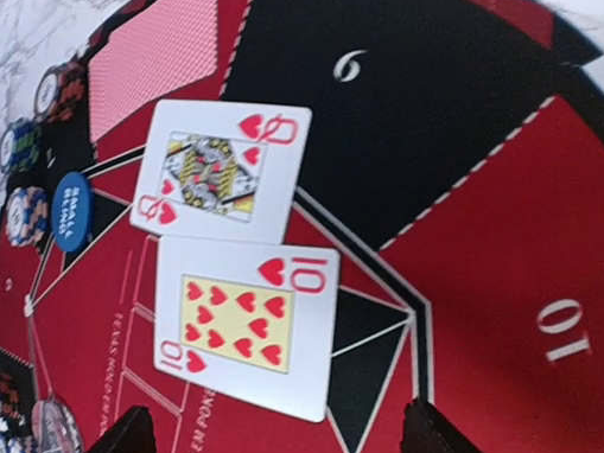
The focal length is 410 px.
1. Sighting down the gripper, is the card at 243,308 within 0.7 cm of that line? Answer yes or no.
No
2. Tool tip moves 3 cm along its heading. Still short of the card at 243,308 afterwards? Answer yes or no.
Yes
3. distance left right from fingers to the blue button? Roughly is fine. Reply in plain English.
Just about 12 cm to the left.
4. the depth at the blue button? Roughly is fine. Reply in plain English.
Roughly 23 cm from the viewpoint.
